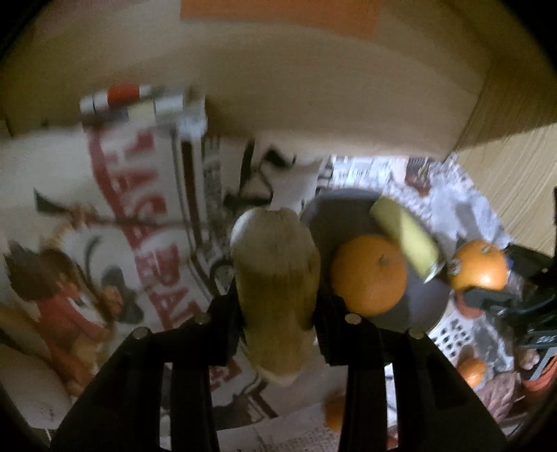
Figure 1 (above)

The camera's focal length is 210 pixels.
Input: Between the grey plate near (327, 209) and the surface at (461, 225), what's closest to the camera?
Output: The grey plate near (327, 209)
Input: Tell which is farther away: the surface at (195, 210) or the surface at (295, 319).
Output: The surface at (195, 210)
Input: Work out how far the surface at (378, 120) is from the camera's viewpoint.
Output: 261 millimetres
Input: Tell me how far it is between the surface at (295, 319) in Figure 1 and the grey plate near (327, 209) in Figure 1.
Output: 171 millimetres
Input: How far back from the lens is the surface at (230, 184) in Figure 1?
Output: 148 millimetres
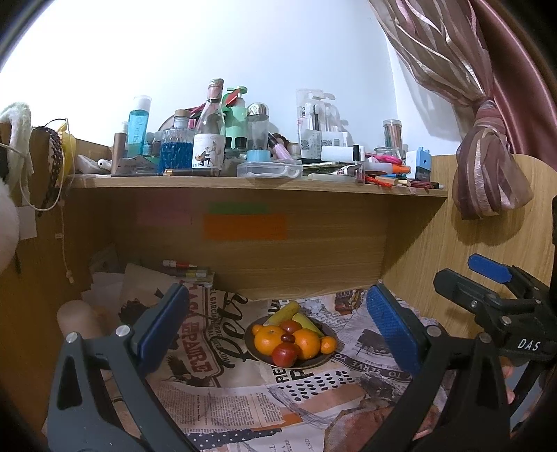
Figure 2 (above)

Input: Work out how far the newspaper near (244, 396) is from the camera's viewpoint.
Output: 263 millimetres
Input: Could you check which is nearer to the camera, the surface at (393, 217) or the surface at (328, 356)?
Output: The surface at (328, 356)
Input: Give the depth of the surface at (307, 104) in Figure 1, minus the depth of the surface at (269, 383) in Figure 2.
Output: -78 millimetres
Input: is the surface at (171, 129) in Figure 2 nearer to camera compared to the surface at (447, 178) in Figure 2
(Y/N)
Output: Y
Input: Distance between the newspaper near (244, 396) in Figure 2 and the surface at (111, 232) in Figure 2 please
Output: 487 millimetres
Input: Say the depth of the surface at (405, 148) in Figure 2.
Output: 549 millimetres
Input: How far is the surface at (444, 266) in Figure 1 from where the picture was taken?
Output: 198 millimetres
